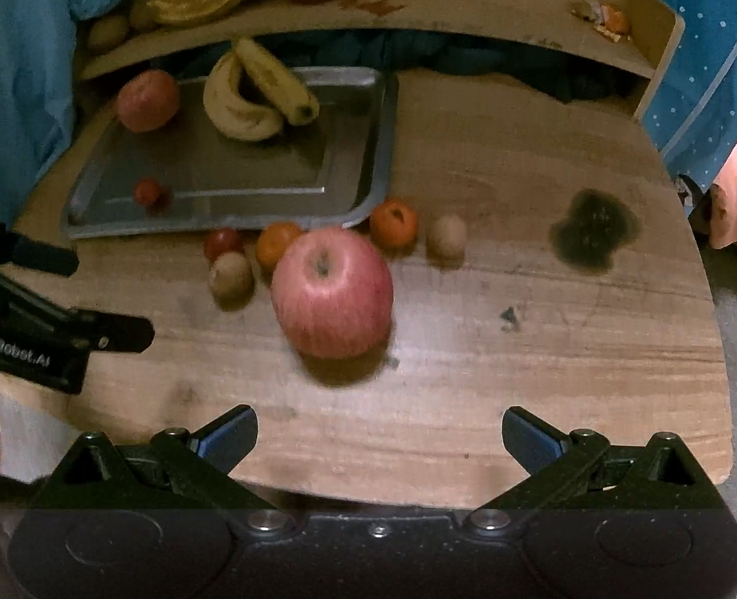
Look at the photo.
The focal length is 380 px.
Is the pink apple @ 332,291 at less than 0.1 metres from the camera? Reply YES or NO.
NO
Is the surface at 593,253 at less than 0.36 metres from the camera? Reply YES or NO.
YES
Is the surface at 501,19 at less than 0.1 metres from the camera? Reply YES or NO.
NO
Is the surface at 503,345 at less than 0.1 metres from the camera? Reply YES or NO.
NO
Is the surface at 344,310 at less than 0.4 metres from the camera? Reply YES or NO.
YES
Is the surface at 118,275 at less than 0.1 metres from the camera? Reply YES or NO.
NO
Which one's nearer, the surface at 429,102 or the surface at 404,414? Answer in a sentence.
The surface at 404,414 is nearer.
